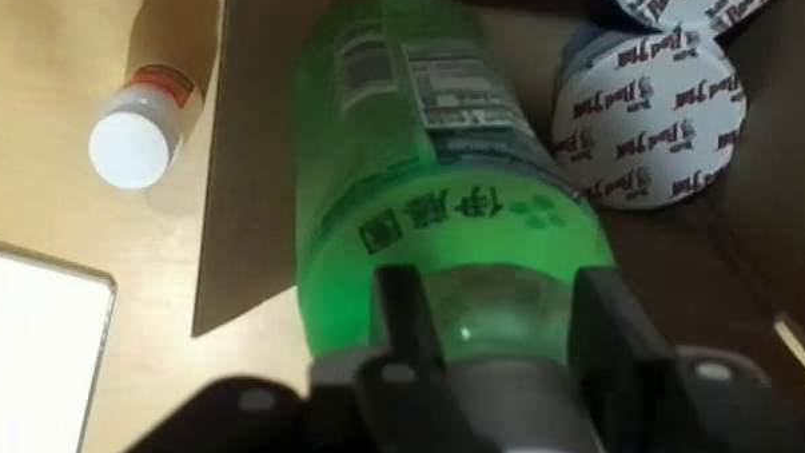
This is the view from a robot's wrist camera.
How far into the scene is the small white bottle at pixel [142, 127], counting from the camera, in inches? approx. 20.3 inches
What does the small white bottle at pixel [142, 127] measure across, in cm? approx. 4.2 centimetres
